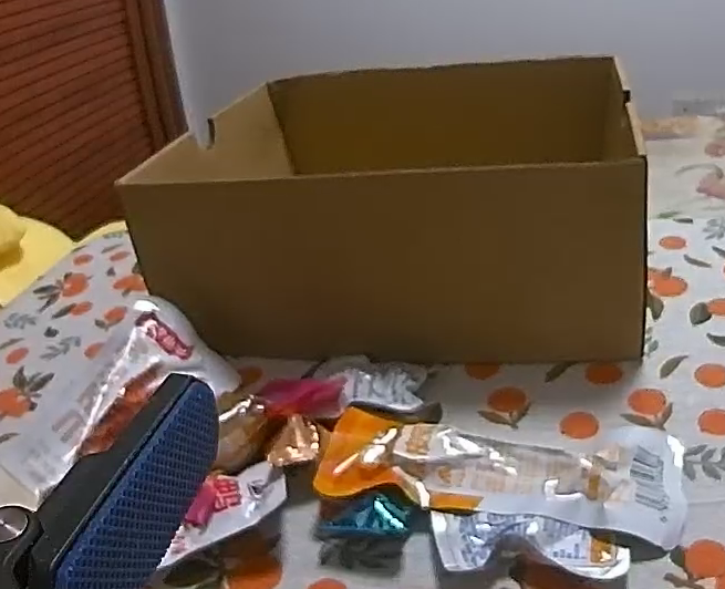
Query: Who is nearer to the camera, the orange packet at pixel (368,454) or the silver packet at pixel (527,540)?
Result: Should be the silver packet.
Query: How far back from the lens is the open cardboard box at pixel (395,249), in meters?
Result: Its depth is about 0.362 meters.
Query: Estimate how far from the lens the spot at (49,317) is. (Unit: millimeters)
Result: The camera is 531 millimeters from the spot at (49,317).
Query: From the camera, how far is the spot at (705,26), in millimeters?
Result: Depth: 1877 millimeters.
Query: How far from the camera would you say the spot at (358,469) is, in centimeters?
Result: Roughly 30.1 centimeters from the viewpoint.
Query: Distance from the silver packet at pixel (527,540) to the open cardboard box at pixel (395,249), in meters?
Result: Approximately 0.169 meters.
